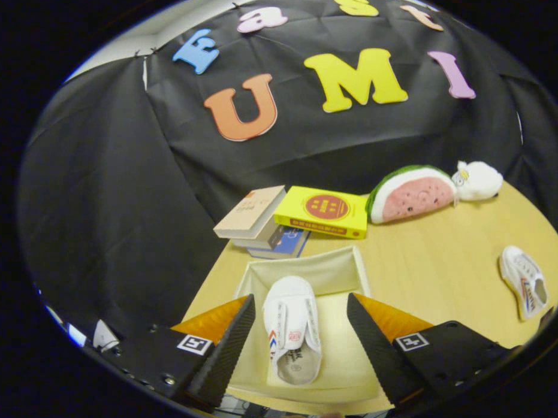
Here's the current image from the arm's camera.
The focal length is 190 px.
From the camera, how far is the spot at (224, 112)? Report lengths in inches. 28.2
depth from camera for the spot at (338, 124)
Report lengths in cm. 64.6
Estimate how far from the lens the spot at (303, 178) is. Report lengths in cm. 79.4
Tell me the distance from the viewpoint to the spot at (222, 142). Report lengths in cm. 79.1
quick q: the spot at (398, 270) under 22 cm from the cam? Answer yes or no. no
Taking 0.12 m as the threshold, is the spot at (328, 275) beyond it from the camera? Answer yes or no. yes
